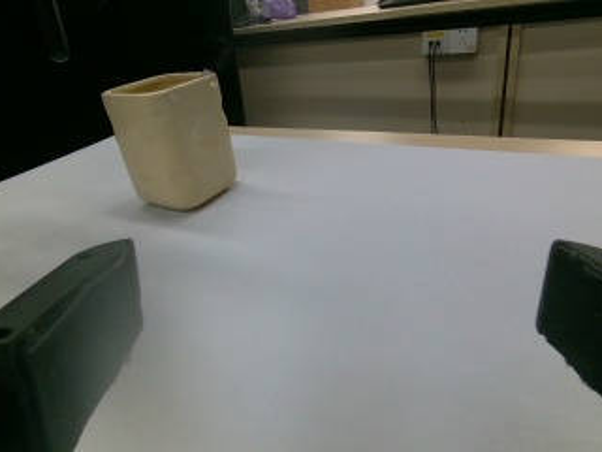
Operator: Figure out the depth difference between the point at (441, 379) and the closer point at (76, 321)
Report lengths in cm.
Robot: 12.0 centimeters
Operator: Distance of the point at (76, 321) relative to the point at (104, 179) in cm?
Robot: 47.0 centimeters
Operator: How much is the distance from the point at (584, 266) to the point at (172, 213) in cm?
Robot: 34.9 centimeters
Operator: Order the point at (172, 213) and the point at (104, 179) by distance to the camera: which is closest?
Robot: the point at (172, 213)
Operator: Compared with the point at (429, 311), is the point at (273, 155) closer to the camera? Answer yes or no.
Robot: no
Operator: distance from camera to the point at (584, 266) in cm?
Robot: 7.8 centimeters
